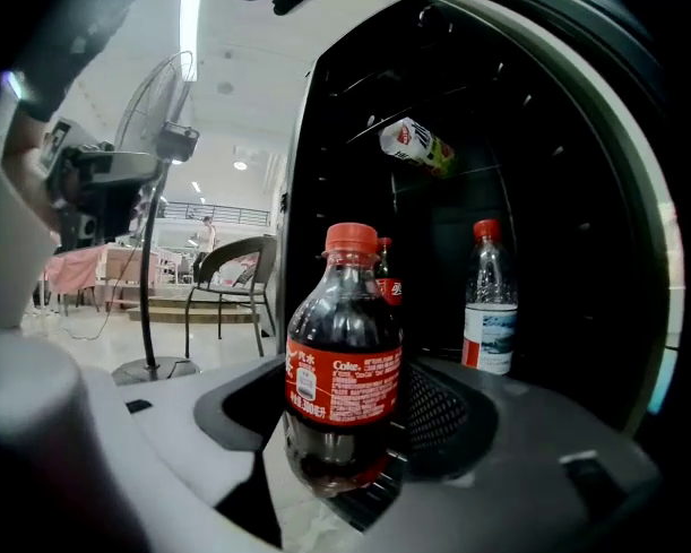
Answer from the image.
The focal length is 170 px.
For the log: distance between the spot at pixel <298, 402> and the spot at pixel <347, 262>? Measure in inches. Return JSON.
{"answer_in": 3.2}
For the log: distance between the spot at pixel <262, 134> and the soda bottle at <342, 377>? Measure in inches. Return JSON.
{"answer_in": 149.1}
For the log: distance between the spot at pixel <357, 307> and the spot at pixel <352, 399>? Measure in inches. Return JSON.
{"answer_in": 1.8}
